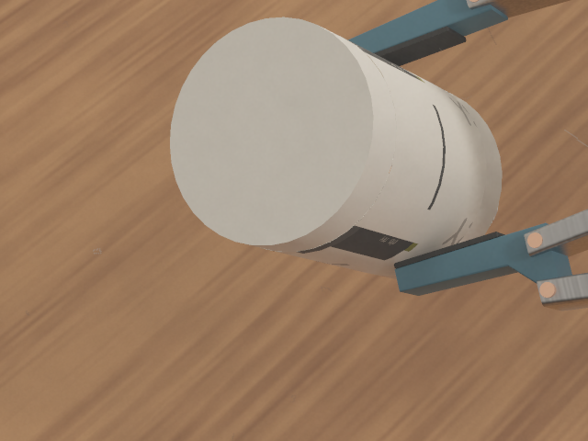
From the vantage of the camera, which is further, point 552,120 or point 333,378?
point 552,120

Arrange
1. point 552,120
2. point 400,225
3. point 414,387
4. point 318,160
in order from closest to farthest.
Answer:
point 318,160 < point 400,225 < point 414,387 < point 552,120

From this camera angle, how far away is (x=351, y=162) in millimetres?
439

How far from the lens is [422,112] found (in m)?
0.471

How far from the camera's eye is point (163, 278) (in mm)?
692

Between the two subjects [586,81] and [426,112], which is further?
[586,81]

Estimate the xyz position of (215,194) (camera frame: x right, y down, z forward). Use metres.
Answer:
(-0.022, -0.007, 0.458)

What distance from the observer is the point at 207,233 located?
2.319 ft

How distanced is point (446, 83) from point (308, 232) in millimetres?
333

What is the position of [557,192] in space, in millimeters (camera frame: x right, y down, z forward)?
(116, -12, 724)

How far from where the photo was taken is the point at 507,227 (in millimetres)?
712

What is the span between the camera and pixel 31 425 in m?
0.649

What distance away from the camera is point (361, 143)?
0.438 meters

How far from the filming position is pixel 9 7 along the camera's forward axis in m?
0.786

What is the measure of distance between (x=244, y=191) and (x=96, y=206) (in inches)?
10.68

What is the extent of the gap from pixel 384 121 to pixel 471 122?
7.4 centimetres

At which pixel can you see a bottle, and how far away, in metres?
(329,151), 0.443 metres

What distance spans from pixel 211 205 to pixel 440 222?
0.075 m
